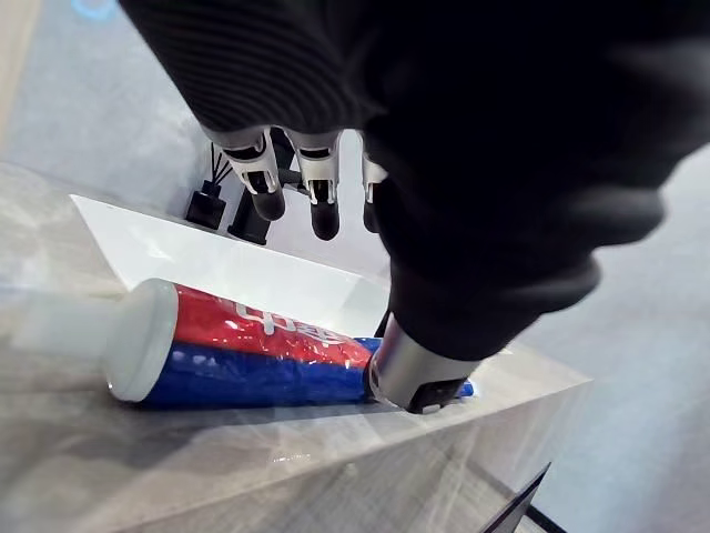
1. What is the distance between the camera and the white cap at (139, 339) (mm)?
98 mm.
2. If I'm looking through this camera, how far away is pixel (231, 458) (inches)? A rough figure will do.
3 in.
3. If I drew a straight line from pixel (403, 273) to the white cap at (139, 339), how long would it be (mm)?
81 mm.
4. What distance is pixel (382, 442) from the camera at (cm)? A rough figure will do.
12 cm.
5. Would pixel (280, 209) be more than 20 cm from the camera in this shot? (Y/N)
N.
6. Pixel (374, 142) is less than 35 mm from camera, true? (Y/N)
N.
